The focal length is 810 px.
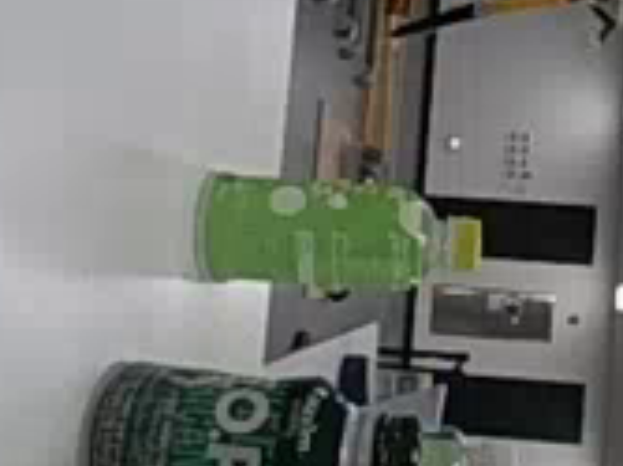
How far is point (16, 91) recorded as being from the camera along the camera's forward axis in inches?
11.25

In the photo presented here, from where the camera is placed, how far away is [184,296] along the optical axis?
44.2cm

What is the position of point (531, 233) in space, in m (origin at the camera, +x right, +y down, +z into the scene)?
(2.882, 0.000, 10.250)

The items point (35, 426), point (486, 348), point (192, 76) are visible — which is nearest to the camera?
point (35, 426)

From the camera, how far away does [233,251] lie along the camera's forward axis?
0.445m

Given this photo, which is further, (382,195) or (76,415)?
(382,195)

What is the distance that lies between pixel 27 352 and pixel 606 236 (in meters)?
10.400

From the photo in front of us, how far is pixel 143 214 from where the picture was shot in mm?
386

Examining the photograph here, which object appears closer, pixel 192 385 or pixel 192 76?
pixel 192 385

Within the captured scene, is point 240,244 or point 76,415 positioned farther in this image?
point 240,244

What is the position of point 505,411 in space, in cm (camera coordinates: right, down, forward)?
(253.2, 233.4, 1023.8)

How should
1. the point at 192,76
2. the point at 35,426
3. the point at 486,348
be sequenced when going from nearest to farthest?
the point at 35,426 → the point at 192,76 → the point at 486,348

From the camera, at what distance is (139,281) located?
0.386 meters

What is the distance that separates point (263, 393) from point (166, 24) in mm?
185

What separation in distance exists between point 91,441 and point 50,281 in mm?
75

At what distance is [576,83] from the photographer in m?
10.230

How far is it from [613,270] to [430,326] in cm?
249.3

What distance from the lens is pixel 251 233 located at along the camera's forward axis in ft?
1.445

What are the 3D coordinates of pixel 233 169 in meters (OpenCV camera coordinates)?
(-0.046, -0.039, 0.512)

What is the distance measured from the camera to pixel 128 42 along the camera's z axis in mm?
364

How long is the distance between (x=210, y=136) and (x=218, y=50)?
4.9 cm

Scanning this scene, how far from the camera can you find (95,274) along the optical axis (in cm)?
34.4

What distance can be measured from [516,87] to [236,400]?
10696mm
